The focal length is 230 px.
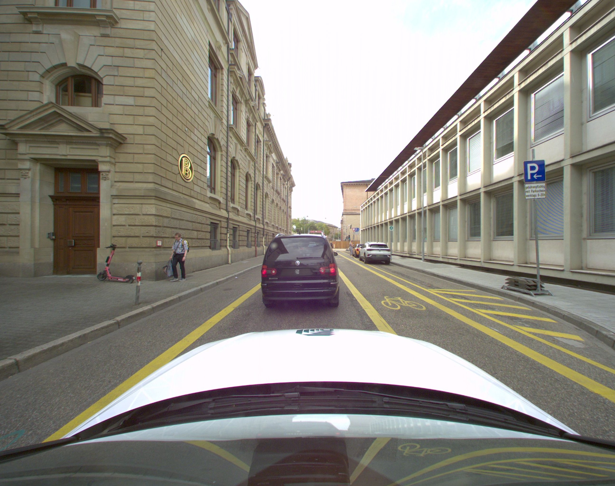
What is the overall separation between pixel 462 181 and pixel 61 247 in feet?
62.8

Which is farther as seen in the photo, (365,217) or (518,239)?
(365,217)

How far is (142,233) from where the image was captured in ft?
27.0

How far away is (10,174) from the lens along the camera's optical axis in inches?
314

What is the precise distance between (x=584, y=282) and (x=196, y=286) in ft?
41.2

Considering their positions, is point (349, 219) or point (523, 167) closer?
point (523, 167)

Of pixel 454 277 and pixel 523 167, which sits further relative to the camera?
pixel 454 277

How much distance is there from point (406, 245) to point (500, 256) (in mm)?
11661

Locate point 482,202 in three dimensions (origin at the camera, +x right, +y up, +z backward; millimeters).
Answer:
(8615, 1956, -11620)

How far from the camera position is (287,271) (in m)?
4.85

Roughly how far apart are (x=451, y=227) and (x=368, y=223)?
23854 mm

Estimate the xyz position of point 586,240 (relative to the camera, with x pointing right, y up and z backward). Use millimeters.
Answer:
(8810, 50, -7383)

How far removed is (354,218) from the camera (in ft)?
210

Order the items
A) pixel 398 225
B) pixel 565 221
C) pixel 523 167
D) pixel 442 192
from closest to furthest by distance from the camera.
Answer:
pixel 523 167 → pixel 565 221 → pixel 442 192 → pixel 398 225

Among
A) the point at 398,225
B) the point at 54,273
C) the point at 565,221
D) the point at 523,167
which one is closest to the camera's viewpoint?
the point at 523,167

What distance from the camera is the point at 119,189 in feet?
26.6

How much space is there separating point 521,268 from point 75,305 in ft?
47.4

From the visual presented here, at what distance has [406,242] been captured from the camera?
22568 mm

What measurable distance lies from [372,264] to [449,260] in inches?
187

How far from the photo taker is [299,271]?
15.8ft

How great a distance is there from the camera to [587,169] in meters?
7.35

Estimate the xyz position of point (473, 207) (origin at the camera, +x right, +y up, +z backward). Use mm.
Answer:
(9309, 1949, -13223)

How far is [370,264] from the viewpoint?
626 inches
